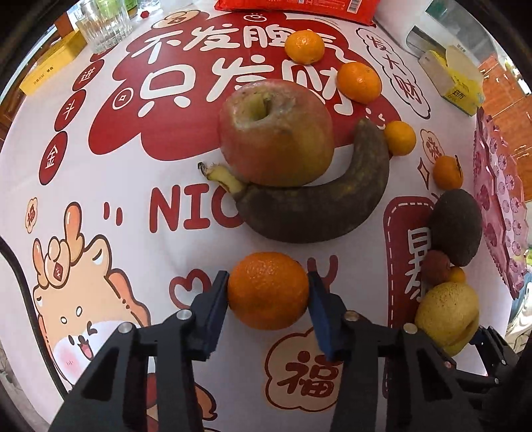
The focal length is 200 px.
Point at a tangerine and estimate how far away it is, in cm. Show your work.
Location: (268, 284)
Endpoints: (227, 290), (308, 290)
Apparent size = 308 - 227 = 81 px
Actual size ~ 4.2 cm
Depth = focal length * actual size / apparent size = 200 * 4.2 / 81 = 10.4 cm
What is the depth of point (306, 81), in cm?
16.0
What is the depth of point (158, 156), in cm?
13.4
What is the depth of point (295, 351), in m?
0.126
